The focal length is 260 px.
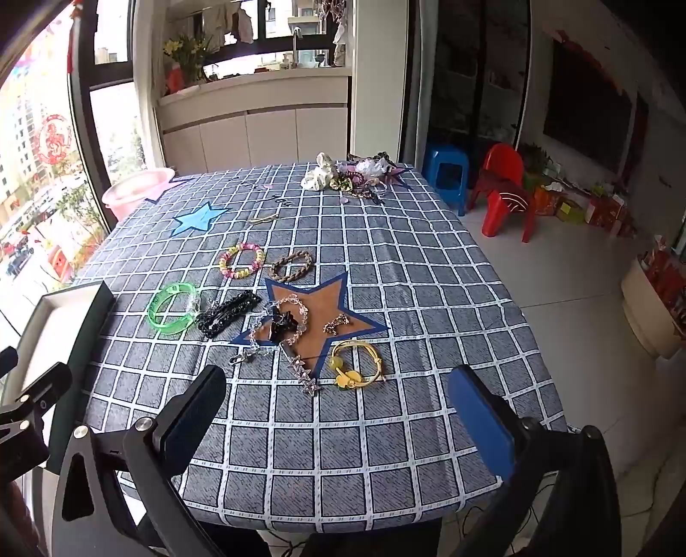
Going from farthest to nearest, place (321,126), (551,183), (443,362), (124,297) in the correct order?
(551,183), (321,126), (124,297), (443,362)

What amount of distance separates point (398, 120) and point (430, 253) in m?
1.164

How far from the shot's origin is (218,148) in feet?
4.147

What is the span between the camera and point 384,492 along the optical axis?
161mm

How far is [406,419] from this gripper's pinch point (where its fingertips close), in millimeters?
123

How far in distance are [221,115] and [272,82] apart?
1.103 feet

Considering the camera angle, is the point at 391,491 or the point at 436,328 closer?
the point at 391,491

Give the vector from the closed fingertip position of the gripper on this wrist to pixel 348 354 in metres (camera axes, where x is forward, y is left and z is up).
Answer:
(0.125, -0.011, -0.024)

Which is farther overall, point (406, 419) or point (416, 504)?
point (406, 419)

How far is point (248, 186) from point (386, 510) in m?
0.623

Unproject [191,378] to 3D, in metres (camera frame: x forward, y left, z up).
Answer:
(0.227, 0.146, -0.086)

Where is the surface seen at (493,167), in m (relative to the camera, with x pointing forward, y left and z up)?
(1.322, -1.003, 0.800)

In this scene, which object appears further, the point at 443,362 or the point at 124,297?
the point at 124,297

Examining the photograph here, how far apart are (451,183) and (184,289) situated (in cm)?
166.3

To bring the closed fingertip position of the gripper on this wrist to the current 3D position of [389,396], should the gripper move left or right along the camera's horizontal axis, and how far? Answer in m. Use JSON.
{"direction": "right", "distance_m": 0.048}

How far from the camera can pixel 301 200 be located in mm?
487

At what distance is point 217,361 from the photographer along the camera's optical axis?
0.244 metres

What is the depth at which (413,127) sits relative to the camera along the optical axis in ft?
3.843

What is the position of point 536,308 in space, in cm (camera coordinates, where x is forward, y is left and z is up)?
(104.0, -99.9, -7.8)

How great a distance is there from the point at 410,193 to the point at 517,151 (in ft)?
6.188

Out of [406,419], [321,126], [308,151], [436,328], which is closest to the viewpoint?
[406,419]

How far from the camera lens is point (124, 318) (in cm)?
27.6

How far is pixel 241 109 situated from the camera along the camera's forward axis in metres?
1.121

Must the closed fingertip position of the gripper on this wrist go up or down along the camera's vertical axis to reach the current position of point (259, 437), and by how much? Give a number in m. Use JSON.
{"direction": "down", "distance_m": 0.087}

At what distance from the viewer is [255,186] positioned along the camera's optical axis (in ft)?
1.777

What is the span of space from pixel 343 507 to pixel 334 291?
231 millimetres

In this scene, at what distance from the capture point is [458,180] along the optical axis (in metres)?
1.460
